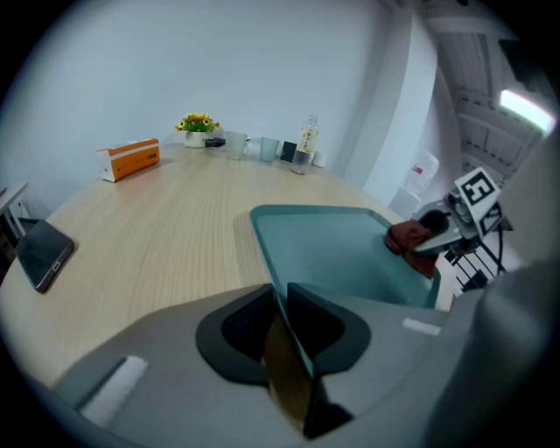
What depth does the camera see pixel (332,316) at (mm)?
Approx. 55 millimetres

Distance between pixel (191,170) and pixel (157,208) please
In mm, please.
Approx. 186 millimetres

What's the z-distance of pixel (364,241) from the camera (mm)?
Approx. 202 millimetres

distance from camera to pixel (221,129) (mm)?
Approx. 644 millimetres

